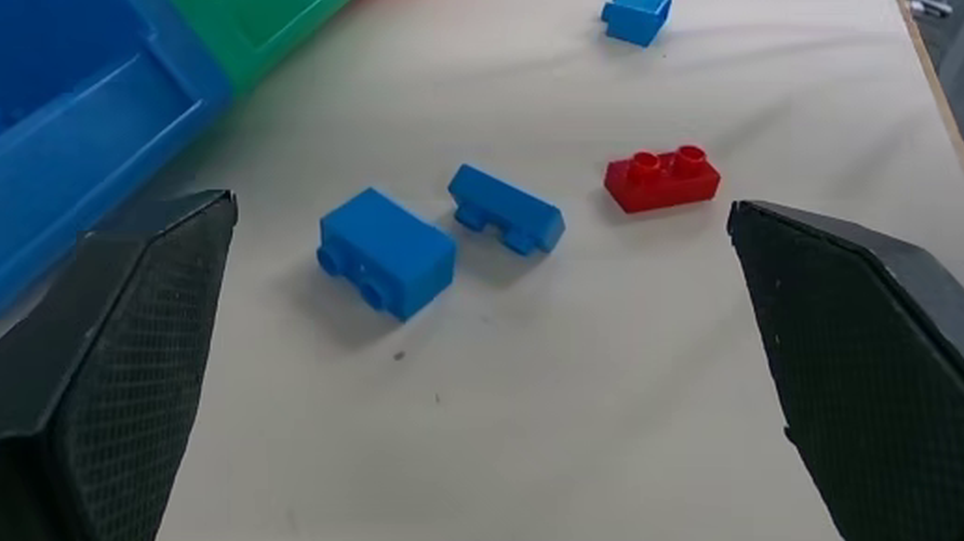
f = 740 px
If the robot grabbed the blue brick located at 639,12 when it meant to grab the blue block located at 393,255, did it err to the right or left?
Answer: right
If the box drawn around the blue block located at 393,255 is expanded until it covers the small red plastic brick located at 646,181 too, which vertical edge of the box stays where it was, the left or right one?
Answer: left
In a depth visualization where nearer surfaces are drawn brighter, which would appear brighter, the blue brick located at 639,12 or the blue block located at 393,255?
Answer: the blue block
Sweeping upward from the bottom border of the picture, would the small red plastic brick located at 646,181 be reached before the blue brick located at 639,12?
Answer: yes
Say someone nudges the small red plastic brick located at 646,181 straight toward the middle of the picture. Would it slide left or right?
Answer: left
